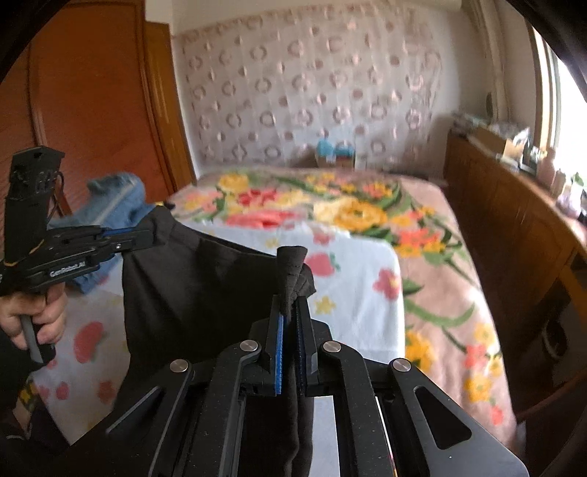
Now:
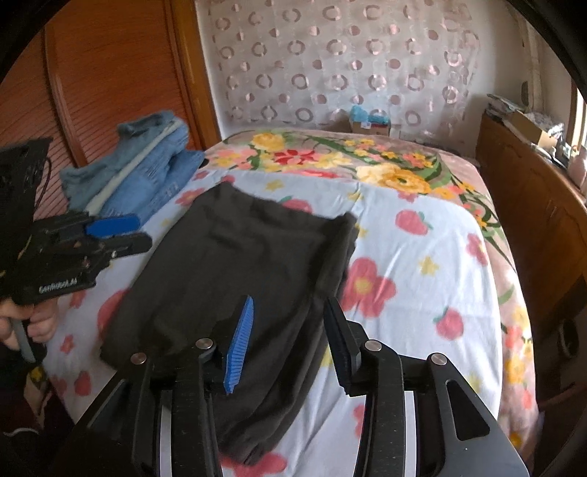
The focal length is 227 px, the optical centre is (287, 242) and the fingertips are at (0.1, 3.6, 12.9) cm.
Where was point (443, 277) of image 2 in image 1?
[339, 315]
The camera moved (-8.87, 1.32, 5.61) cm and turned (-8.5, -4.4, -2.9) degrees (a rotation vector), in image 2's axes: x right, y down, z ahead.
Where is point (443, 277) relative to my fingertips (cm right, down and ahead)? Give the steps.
In image 1: (339, 315)
Lens distortion: too large to triangulate
Depth: about 19.3 cm
Right of the camera: about 16.3 cm
Down from the camera: about 3.6 cm
From the fingertips = (right, down, depth) - fingertips = (16.3, 3.6, 19.3) - (0.1, 3.6, 12.9) = (16.2, 0.0, 6.4) cm
If I closed now, would that point be between the fingertips? no
